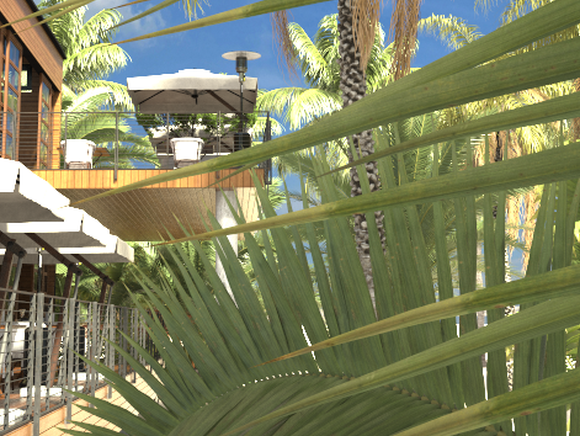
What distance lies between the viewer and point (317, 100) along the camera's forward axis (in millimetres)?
45222

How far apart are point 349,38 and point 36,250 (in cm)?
524

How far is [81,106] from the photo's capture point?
35369 mm

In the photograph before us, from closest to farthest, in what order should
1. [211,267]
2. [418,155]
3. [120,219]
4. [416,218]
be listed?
[416,218], [211,267], [418,155], [120,219]

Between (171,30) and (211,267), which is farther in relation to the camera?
(211,267)

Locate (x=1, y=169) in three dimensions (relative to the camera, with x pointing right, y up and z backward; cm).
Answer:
(-204, 35, -778)

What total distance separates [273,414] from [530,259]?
2.68ft

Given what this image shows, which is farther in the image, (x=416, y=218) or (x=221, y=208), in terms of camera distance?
(x=221, y=208)

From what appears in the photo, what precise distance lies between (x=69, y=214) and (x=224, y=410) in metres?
9.96

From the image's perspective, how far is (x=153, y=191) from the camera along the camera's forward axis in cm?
1891

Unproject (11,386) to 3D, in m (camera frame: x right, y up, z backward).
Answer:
(-3.51, -2.10, -14.20)

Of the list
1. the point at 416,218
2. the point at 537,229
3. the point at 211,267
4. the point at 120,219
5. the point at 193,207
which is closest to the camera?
the point at 537,229

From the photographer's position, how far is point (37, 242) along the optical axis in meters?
12.3

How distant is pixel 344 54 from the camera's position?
1549 cm

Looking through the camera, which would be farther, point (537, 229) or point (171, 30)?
point (537, 229)

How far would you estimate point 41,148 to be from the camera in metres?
24.0

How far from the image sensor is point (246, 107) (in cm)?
2235

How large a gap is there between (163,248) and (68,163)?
1035 centimetres

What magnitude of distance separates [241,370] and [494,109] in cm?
1779

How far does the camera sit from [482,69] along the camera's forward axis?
257 millimetres

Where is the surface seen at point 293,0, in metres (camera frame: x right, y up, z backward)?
(0.00, 0.05, -0.25)

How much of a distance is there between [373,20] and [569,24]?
1454 cm

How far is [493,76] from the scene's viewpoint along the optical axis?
26 centimetres
